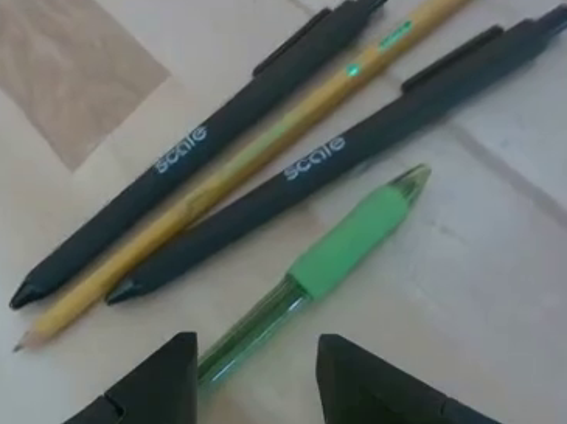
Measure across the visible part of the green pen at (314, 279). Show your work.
True size ≈ 1.1 cm
Edges: (297, 260), (326, 292)
Apparent size = √((326 - 297)² + (292 - 260)²) = 43 px
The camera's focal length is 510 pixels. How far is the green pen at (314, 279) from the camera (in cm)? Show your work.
Distance = focal length · true size / apparent size = 510 · 1.1 / 43 = 13.0 cm
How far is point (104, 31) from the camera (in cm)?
17.6
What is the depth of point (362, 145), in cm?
13.7
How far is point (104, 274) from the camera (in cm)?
15.3
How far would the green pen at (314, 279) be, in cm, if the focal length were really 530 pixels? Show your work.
Distance = focal length · true size / apparent size = 530 · 1.1 / 43 = 13.6 cm
